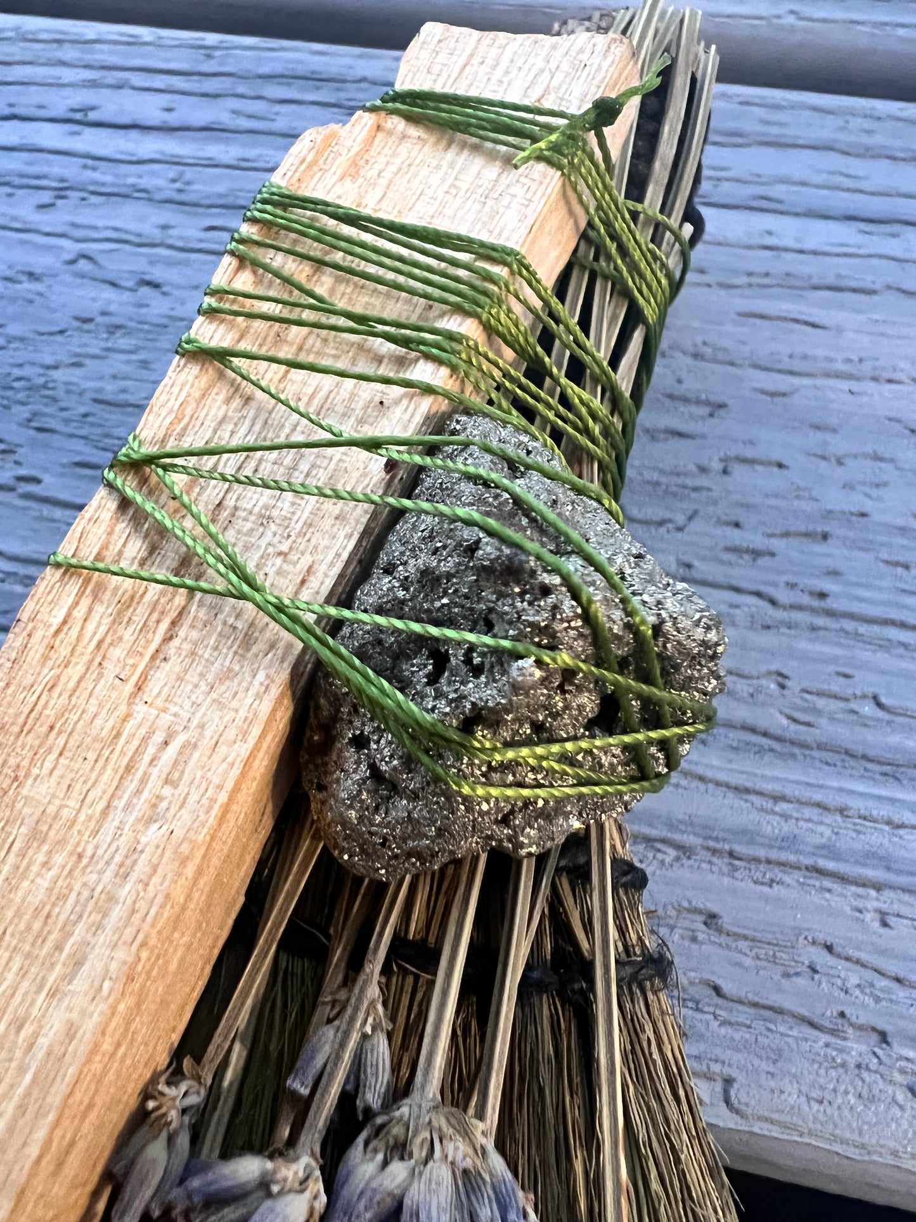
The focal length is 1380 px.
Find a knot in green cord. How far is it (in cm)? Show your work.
Position in the image: (589, 121)
Endpoints: (516, 169), (669, 63)
Span in pixels = sqrt((669 - 516)^2 + (169 - 63)^2) = 186 px
Actual span: about 1.7 cm
Depth = focal length * actual span / span in pixels = 1380 * 1.7 / 186 = 12.6 cm
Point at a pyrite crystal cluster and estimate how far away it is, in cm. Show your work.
Position in the image: (489, 680)
Endpoints: (349, 867), (602, 511)
Span in pixels = sqrt((602 - 349)^2 + (867 - 511)^2) = 437 px
Actual span: about 3.3 cm
Depth = focal length * actual span / span in pixels = 1380 * 3.3 / 437 = 10.4 cm
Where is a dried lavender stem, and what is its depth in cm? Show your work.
Position in the image: (506, 994)
Endpoints: (486, 1133), (528, 857)
Span in pixels = sqrt((528 - 486)^2 + (1133 - 857)^2) = 279 px
Actual span: about 2.2 cm
Depth = focal length * actual span / span in pixels = 1380 * 2.2 / 279 = 10.9 cm
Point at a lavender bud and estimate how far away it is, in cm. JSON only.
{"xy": [224, 1182], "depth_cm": 9.6}
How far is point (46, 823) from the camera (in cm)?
10.0
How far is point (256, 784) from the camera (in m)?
0.103
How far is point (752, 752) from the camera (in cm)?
15.6
